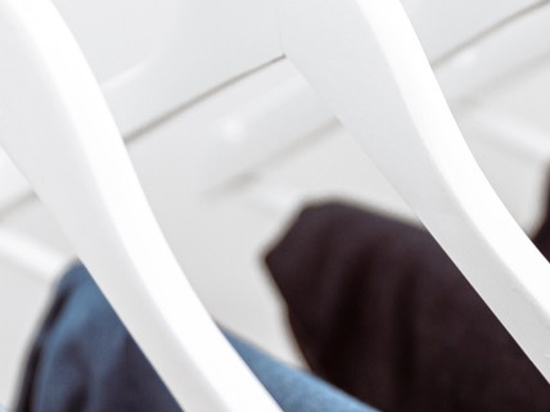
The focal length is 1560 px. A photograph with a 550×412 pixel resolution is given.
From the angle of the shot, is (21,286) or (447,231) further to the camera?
(21,286)

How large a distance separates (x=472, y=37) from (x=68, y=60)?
7.5 inches

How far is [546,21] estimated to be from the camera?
699mm

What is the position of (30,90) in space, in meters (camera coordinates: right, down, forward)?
(-0.07, -0.03, 0.45)

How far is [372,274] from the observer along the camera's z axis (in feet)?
2.45

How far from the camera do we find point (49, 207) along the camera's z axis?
1.53 feet

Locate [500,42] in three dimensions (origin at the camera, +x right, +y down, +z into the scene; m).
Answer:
(0.11, -0.08, 0.72)

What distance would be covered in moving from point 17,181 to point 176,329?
1.05ft

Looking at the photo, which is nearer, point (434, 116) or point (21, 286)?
point (434, 116)

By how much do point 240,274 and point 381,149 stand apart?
0.50 m

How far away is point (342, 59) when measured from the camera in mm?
463

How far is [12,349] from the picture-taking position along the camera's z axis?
92 cm

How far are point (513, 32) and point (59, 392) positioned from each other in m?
0.27

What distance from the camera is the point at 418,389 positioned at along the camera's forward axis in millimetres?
727

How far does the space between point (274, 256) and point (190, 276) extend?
6.2 inches

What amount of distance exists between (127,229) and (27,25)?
67 millimetres

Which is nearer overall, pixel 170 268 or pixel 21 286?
pixel 170 268

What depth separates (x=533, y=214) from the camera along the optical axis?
1026mm

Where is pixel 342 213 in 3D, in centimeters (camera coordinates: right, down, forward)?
(3, 0, 77)

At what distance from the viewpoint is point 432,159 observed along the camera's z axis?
439 mm

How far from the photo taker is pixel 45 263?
2.36 feet
